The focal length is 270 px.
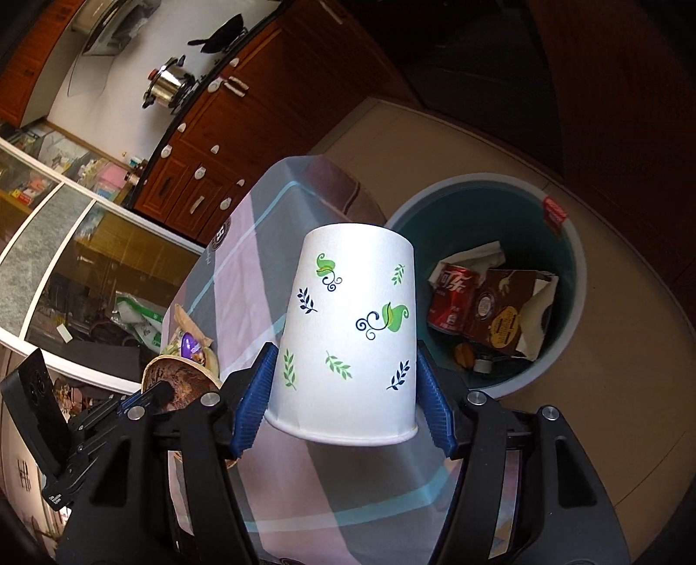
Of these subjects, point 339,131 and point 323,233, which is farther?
point 339,131

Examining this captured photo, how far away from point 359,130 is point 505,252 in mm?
1171

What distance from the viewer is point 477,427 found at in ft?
0.201

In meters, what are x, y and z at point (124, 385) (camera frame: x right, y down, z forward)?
(-0.690, 0.331, 0.580)

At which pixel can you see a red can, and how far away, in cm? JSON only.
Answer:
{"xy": [450, 299], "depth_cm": 34.7}

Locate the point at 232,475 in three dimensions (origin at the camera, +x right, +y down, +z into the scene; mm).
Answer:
(-143, 248, 252)

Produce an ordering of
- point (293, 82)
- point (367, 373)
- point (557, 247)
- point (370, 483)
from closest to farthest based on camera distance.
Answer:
point (367, 373) < point (370, 483) < point (557, 247) < point (293, 82)

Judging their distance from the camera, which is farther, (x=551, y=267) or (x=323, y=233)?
(x=551, y=267)

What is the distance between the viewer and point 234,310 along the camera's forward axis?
1.205 feet

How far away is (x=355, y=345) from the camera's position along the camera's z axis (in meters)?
0.092

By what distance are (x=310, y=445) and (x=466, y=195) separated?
1.005 feet

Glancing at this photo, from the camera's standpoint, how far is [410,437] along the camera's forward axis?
86mm

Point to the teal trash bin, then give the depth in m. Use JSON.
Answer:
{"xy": [570, 260], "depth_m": 0.173}

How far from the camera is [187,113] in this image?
901 millimetres

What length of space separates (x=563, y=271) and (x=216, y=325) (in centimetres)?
47.2

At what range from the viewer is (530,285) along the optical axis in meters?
0.250

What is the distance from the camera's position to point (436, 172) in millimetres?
835

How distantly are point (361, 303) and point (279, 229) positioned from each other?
0.295 metres

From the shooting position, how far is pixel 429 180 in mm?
843
